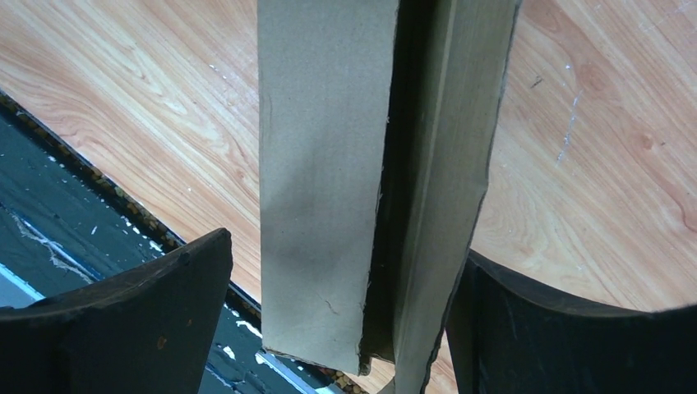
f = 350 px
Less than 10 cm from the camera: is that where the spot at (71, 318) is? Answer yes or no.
yes

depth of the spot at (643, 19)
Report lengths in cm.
18.0

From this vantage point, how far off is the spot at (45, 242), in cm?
28.0

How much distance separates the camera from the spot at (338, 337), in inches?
6.0

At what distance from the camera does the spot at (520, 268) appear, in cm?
23.4

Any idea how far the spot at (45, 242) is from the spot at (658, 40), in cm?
43.2

